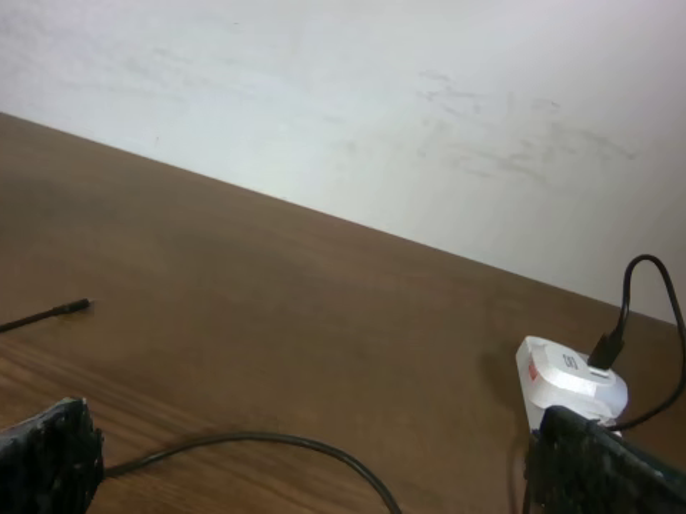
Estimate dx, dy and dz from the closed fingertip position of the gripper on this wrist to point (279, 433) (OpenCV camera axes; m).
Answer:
(-0.037, 0.082, 0.209)

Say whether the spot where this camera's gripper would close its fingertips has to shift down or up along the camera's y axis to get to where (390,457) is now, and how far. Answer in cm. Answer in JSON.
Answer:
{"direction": "down", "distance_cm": 9.9}

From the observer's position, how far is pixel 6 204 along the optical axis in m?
0.456

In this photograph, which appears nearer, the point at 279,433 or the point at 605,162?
the point at 279,433

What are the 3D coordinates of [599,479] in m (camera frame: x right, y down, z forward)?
(0.041, 0.036, 0.077)

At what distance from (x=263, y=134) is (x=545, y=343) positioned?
0.423 meters

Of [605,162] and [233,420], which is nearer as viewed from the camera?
[233,420]

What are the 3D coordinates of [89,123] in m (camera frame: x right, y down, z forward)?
(-0.368, -0.194, 0.651)

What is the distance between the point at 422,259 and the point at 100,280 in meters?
0.371

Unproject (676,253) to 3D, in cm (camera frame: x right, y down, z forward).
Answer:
(40.7, -0.4, 58.4)

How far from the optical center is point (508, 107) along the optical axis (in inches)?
21.73

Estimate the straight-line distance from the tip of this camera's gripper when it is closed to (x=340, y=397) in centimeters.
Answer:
26.3

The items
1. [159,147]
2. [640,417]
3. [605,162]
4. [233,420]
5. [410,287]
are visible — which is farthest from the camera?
[159,147]

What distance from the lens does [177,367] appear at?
0.330 m

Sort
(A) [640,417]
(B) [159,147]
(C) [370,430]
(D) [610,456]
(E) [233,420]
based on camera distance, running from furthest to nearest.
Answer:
(B) [159,147], (A) [640,417], (C) [370,430], (E) [233,420], (D) [610,456]

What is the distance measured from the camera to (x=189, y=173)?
0.646 meters

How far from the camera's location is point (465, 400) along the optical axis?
1.253ft

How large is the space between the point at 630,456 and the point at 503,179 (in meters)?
0.552

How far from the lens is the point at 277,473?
0.914 ft

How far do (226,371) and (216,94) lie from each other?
0.407 metres

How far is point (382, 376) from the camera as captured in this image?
0.381 metres

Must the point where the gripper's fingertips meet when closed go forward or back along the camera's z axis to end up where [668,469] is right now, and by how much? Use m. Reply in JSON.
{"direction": "back", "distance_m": 0.026}

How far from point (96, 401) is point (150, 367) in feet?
0.144

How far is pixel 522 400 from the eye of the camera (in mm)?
401

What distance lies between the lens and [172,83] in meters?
0.606

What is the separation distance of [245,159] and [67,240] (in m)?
0.267
